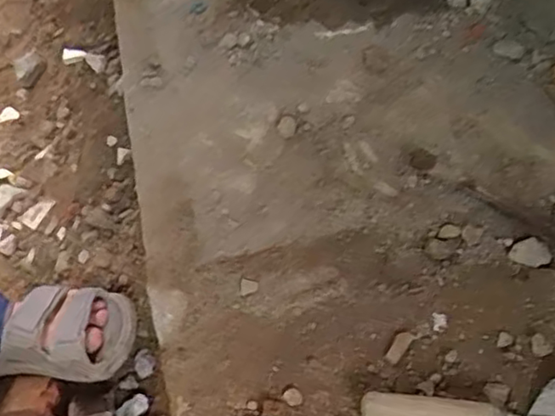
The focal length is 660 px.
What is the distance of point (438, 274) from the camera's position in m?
0.725

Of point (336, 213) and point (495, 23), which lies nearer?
point (336, 213)

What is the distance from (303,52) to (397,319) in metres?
0.421

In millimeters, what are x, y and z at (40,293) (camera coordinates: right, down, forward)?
(-310, 112, 871)

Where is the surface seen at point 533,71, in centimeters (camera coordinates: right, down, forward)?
(35.1, -18.7, 90.0)

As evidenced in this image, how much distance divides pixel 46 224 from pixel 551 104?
745 millimetres

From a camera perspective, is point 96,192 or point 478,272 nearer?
point 478,272

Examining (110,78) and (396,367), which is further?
(110,78)

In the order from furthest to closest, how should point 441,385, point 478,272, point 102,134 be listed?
point 102,134, point 478,272, point 441,385

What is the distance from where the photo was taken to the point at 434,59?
919 mm

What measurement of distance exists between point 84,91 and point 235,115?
1.223ft

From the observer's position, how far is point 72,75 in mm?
1178

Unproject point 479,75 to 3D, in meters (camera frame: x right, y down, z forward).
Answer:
(0.277, -0.182, 0.900)

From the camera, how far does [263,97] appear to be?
897 millimetres

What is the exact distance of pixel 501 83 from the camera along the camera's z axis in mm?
900

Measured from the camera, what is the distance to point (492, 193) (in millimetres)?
761

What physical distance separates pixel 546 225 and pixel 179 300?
0.422 meters

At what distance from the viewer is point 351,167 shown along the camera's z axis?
80.4cm

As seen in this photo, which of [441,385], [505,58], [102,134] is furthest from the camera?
[102,134]

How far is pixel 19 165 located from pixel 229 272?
1.818 feet

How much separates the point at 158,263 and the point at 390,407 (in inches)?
11.81

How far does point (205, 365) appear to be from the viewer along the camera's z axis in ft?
2.216

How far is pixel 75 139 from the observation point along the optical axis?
1.085 m
